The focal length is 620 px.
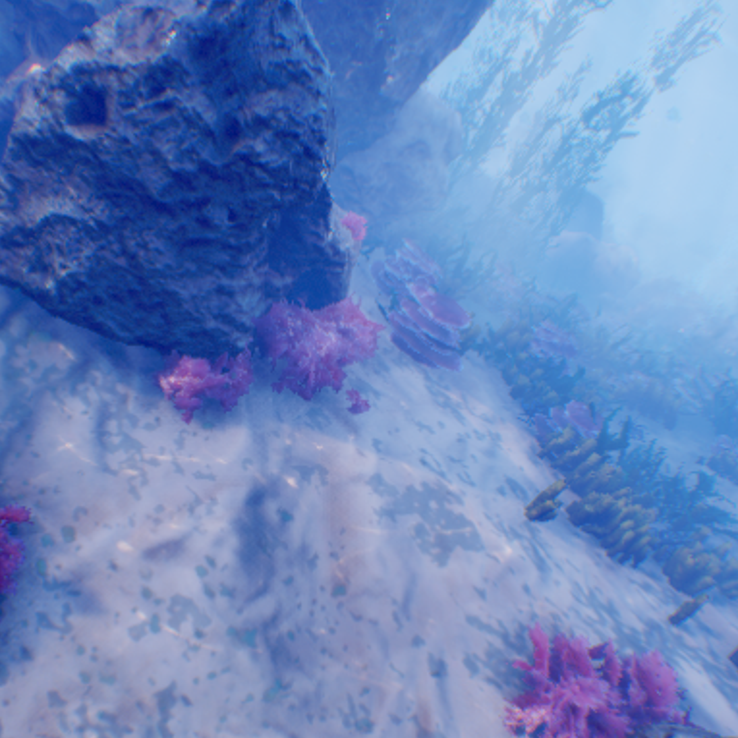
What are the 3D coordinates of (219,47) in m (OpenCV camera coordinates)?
(-1.31, -2.67, 5.48)

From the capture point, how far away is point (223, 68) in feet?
18.2

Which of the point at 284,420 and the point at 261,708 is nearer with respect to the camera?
the point at 261,708

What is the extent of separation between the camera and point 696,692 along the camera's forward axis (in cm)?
705

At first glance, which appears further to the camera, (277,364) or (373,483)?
(277,364)

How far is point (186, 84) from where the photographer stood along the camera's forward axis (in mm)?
5430

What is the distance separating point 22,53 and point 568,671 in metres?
9.24

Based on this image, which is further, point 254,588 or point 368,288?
point 368,288

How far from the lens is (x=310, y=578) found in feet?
19.1

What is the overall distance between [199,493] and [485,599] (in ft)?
10.7

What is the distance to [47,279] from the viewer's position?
5846 mm

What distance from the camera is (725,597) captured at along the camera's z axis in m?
9.62

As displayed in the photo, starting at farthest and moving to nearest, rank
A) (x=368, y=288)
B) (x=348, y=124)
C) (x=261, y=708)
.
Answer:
(x=368, y=288)
(x=348, y=124)
(x=261, y=708)

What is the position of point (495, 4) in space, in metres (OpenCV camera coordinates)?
(7.57, -22.63, 43.64)

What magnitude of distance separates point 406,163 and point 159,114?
318 inches

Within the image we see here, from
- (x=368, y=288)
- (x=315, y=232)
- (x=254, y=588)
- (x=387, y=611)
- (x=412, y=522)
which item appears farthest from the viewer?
(x=368, y=288)

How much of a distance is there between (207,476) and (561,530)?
5112 millimetres

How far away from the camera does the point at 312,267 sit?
799 cm

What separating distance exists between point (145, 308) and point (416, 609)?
162 inches

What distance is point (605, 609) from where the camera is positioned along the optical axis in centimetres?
764

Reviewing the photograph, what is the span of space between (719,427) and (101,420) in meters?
13.0

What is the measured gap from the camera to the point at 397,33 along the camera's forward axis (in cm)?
921

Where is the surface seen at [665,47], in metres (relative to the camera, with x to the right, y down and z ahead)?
(8.08, -8.77, 19.66)
